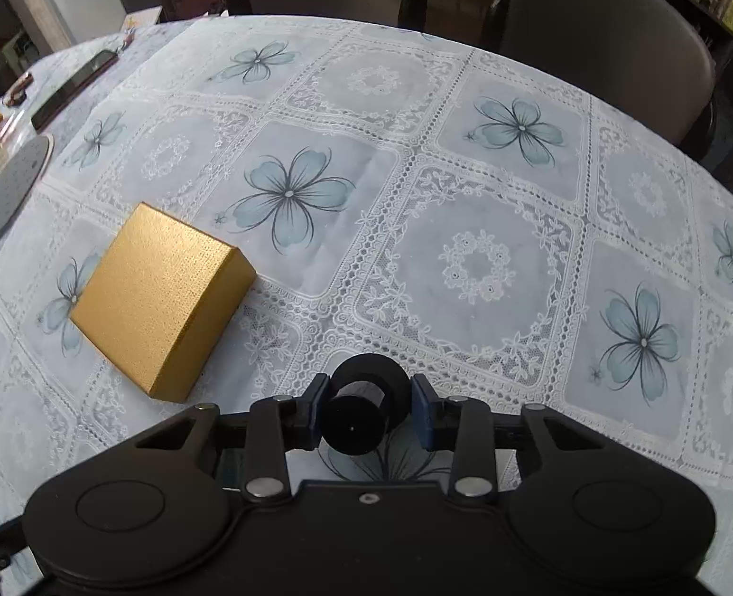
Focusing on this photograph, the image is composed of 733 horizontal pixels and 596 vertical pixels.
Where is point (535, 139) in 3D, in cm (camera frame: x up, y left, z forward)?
(12.5, -13.3, 23.8)

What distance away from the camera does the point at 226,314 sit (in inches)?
7.33

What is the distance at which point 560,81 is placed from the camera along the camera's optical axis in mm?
268

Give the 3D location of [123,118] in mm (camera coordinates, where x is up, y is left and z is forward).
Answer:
(189, 255, 272)

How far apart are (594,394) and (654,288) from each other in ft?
0.326

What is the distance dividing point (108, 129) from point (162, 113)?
7.5 cm

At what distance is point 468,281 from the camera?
0.651 feet

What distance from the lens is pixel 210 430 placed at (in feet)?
0.256

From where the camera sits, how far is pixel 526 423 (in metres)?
0.081

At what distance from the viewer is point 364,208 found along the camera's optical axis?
217 mm

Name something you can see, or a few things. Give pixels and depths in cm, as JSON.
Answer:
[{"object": "black handle", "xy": [363, 413], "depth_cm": 11.1}, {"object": "gold box", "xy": [161, 301], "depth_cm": 16.0}]

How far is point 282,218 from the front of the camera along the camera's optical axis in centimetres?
21.6

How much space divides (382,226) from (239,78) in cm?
21.8

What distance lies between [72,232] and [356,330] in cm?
26.2

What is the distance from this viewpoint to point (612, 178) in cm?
22.6

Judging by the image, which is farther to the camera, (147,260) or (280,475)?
(147,260)

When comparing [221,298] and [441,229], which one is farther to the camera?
[441,229]

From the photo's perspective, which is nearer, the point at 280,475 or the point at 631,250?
the point at 280,475
